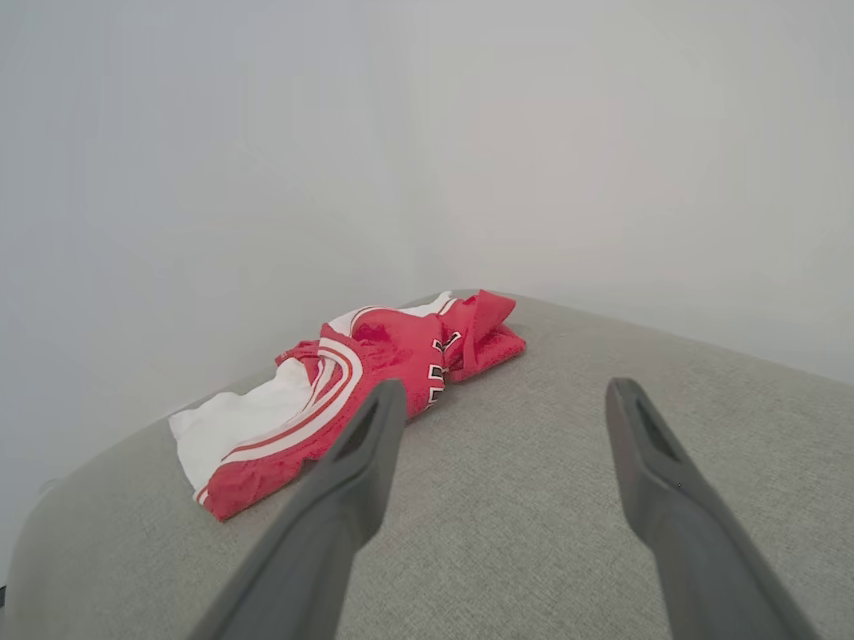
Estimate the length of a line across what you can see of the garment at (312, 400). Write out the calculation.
Actual size ≈ 27.9 cm
Endpoints: (184, 471), (502, 296)
Size in pixels = √((502 - 184)² + (471 - 296)²) = 363 px
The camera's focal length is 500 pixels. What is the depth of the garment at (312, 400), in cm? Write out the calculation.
Depth = focal length × actual size / size in pixels = 500 × 27.9 / 363 = 38.4 cm
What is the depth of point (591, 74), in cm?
54.3
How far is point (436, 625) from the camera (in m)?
0.23
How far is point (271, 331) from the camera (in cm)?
100.4
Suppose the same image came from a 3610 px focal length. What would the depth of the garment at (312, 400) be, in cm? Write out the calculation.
Depth = focal length × actual size / size in pixels = 3610 × 27.9 / 363 = 277.5 cm
